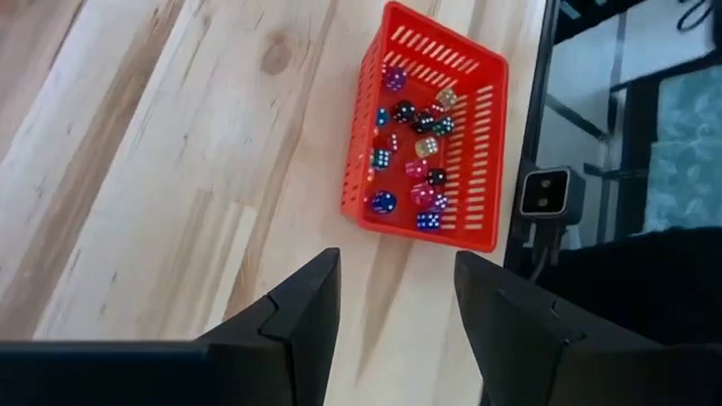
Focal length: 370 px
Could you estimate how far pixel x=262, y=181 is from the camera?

9.8 inches.

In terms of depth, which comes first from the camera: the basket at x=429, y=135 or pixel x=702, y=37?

The basket at x=429, y=135.

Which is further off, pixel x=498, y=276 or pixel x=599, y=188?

Pixel x=599, y=188.

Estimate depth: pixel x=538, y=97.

15.4 inches.

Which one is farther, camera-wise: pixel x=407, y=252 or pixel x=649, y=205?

Pixel x=649, y=205.

